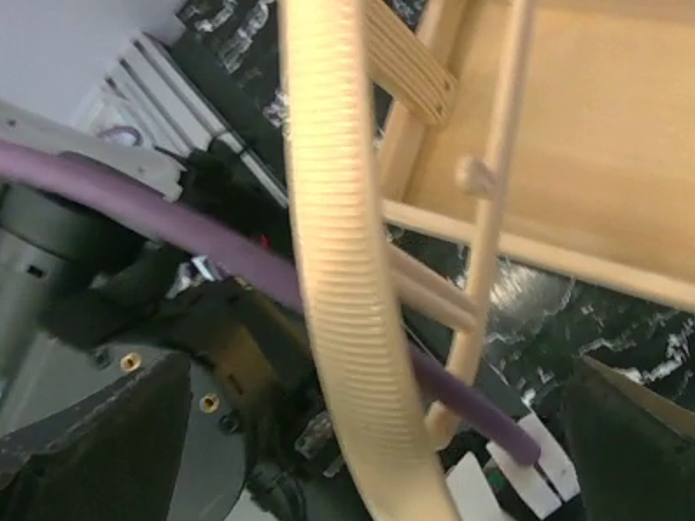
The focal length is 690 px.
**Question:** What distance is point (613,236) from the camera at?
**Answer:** 53.7 centimeters.

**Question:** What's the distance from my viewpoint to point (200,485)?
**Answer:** 17.2 centimeters.

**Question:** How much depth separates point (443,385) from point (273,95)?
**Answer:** 59.9 centimeters.

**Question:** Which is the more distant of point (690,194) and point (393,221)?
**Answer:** Point (393,221).

